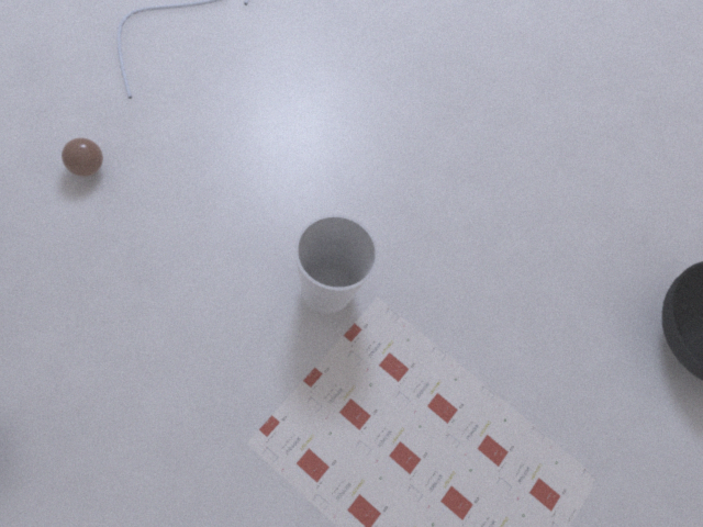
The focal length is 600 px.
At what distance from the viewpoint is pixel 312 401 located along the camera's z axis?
2.032ft

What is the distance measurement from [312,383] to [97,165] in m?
0.340

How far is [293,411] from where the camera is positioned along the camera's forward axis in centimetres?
61.3

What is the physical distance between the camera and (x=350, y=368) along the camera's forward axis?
63.9 cm

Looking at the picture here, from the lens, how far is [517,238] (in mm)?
734

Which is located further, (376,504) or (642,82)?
(642,82)

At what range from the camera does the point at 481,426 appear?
632mm

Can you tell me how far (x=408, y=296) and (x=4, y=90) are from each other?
1.774ft

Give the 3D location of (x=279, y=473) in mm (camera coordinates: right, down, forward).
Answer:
(-70, 204, 586)

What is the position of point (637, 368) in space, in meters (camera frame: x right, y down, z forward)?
(0.324, 0.119, 0.684)

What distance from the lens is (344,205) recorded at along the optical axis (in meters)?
0.721

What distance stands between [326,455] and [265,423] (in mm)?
69

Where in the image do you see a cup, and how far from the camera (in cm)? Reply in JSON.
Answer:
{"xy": [334, 260], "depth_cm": 66.8}

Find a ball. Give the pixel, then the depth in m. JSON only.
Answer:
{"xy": [81, 157], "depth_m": 0.657}

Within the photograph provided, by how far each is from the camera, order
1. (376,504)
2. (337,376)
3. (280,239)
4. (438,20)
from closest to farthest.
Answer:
(376,504)
(337,376)
(280,239)
(438,20)

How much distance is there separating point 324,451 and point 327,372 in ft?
0.263

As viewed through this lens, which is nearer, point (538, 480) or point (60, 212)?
point (538, 480)

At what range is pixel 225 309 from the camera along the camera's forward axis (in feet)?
2.126

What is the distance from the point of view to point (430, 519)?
58.7cm
